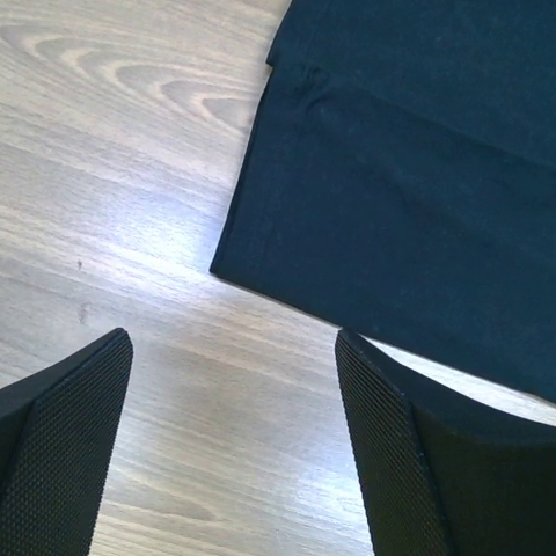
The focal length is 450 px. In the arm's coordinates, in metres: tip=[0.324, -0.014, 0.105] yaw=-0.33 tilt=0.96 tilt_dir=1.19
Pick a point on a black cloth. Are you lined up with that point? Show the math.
Black cloth: pixel (463, 249)
Going straight down, the gripper lands at: (225, 325)
Offset right in the image ~ 0.136 m
Offset up in the image ~ 0.042 m
Image right, in the arm's axes = (cos(yaw), sin(yaw)) = (cos(-0.33), sin(-0.33)) = (0.946, -0.324)
Image up, in the arm's axes = (-sin(yaw), cos(yaw)) = (0.324, 0.946)
Move = offset right * image right + offset up * image up = 0.136 * (0.946, -0.324) + 0.042 * (0.324, 0.946) = (0.142, -0.004) m
Target = tip + move = (0.324, -0.014) + (0.142, -0.004) = (0.466, -0.018) m
Distance to move = sqrt(0.142**2 + (-0.004)**2) = 0.142 m
Lined up (within 0.02 m)? 0.142 >= 0.02, so no
